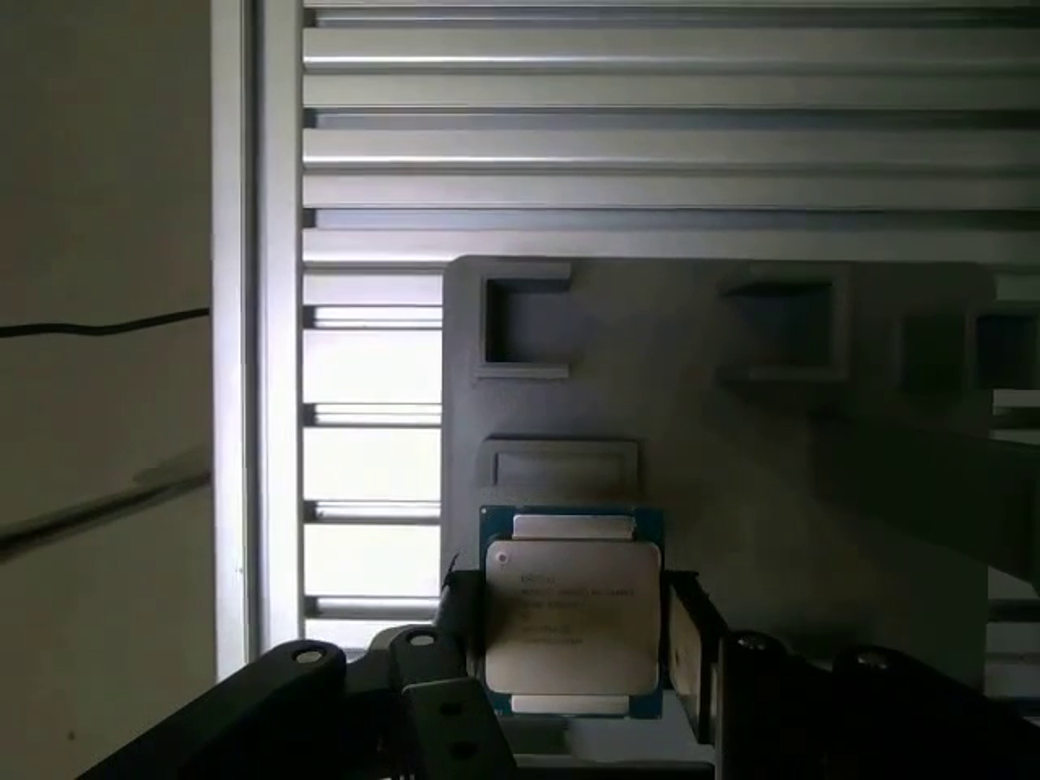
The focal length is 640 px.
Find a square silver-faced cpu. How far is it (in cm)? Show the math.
Pixel: (572, 626)
Edge pixels: (572, 540), (572, 696)
Size in the image = 696 - 540 = 156 px
Physical size ≈ 3.7 cm
Distance = focal length * physical size / size in the image = 640 * 3.7 / 156 = 15.2 cm
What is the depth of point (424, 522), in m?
0.261
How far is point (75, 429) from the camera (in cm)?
108.8
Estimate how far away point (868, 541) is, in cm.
25.2
